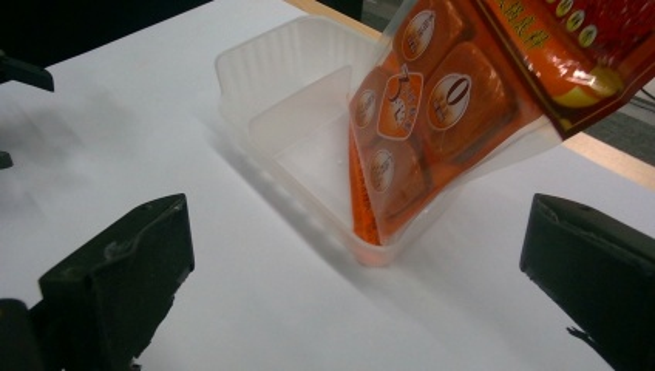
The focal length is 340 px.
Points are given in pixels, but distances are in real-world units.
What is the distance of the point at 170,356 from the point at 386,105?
0.826 ft

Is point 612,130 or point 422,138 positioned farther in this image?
point 612,130

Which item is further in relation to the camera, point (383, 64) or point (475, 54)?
point (383, 64)

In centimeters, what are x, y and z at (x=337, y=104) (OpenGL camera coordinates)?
(1.2, 8.9, -36.9)

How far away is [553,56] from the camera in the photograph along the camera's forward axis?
0.527 feet

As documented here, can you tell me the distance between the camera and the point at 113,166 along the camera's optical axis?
353mm

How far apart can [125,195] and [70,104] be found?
0.181 metres

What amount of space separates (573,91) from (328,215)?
0.572ft

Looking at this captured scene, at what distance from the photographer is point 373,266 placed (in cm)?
28.0

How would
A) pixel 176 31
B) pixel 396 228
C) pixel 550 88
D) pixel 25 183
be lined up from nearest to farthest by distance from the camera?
pixel 550 88 → pixel 396 228 → pixel 25 183 → pixel 176 31

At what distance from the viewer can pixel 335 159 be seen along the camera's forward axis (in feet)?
1.143

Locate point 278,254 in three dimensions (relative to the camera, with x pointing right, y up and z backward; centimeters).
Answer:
(-4.1, -5.9, -28.9)

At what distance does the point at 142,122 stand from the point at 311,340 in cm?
31.2

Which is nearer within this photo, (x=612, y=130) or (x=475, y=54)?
(x=475, y=54)

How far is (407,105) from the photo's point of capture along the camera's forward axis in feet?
0.809

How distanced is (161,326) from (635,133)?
166.5cm

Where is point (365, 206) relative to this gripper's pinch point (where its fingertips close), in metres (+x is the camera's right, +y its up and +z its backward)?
(0.025, -0.012, -0.188)

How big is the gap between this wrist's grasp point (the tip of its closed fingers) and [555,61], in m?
0.129

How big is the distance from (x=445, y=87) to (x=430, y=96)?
0.014 metres

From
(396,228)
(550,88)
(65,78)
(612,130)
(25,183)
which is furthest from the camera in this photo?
(612,130)

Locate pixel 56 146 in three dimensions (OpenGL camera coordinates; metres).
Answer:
(-0.302, 0.044, -0.372)

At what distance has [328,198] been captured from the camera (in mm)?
322

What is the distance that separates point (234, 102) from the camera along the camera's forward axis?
34.3cm

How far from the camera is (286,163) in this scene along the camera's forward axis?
13.67 inches

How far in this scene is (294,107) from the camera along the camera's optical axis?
0.325m

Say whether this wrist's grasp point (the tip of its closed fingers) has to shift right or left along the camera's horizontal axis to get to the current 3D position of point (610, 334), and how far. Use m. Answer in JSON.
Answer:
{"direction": "right", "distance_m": 0.046}

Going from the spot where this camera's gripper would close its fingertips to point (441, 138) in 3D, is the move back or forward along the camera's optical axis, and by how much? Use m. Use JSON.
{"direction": "forward", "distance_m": 0.103}
